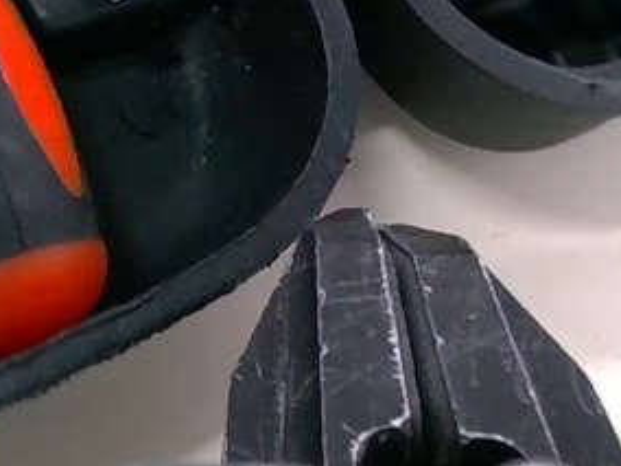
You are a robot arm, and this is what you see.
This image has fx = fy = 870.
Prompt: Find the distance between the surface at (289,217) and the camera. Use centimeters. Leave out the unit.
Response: 10.0

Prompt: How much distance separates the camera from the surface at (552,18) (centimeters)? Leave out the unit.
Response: 14.0

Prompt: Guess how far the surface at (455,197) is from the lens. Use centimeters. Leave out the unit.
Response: 13.5

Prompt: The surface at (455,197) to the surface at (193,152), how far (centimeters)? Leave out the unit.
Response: 4.1

